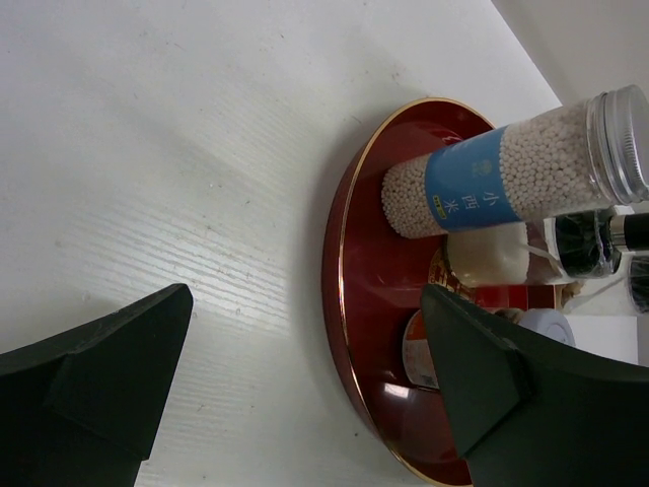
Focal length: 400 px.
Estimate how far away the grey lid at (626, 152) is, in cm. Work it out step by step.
Real span ≈ 5.4 cm
Endpoints: (626, 87), (626, 203)
Span in the image = 203 - 87 = 116 px
Distance = focal length · real span / span in the image = 400 · 5.4 / 116 = 18.6 cm
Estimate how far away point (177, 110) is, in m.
0.20
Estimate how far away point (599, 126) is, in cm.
18.2
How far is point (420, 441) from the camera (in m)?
0.28
